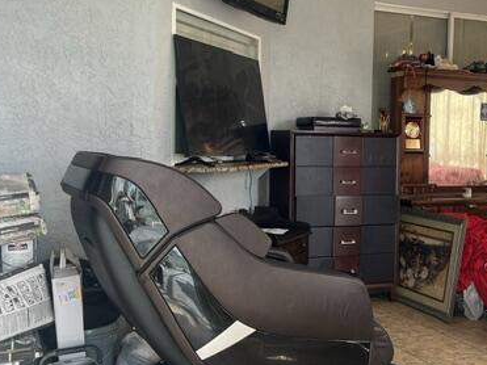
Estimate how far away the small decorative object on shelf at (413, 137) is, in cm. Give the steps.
Endpoints: (412, 120), (413, 150)
Physical size ≈ 27.2 cm
Apparent size = √((413 - 412)² + (150 - 120)²) = 30 px
Focal length ≈ 590 px
Distance = focal length · physical size / apparent size = 590 · 27.2 / 30 = 534.9 cm
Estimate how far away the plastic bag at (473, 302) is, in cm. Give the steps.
Endpoints: (471, 283), (476, 320)
Physical size ≈ 27.0 cm
Apparent size = √((476 - 471)² + (320 - 283)²) = 37 px
Distance = focal length · physical size / apparent size = 590 · 27.0 / 37 = 430.5 cm
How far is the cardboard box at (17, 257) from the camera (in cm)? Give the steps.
Endpoints: (0, 255), (35, 255)
Physical size ≈ 15.4 cm
Apparent size = 35 - 0 = 35 px
Distance = focal length · physical size / apparent size = 590 · 15.4 / 35 = 259.6 cm
